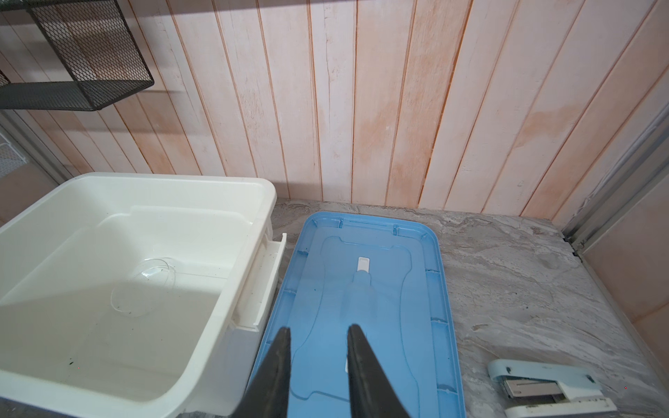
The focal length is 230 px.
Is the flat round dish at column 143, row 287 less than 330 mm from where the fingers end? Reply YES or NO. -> NO
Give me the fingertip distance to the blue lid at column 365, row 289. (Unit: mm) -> Estimated at 290 mm.
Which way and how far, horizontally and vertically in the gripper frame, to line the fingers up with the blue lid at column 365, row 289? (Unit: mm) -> The alignment correction needed for the blue lid at column 365, row 289 in the end effector's frame is 77 mm right and 188 mm down.
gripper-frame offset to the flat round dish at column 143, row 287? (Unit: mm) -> You'd move 297 mm left, 213 mm down and 240 mm forward.
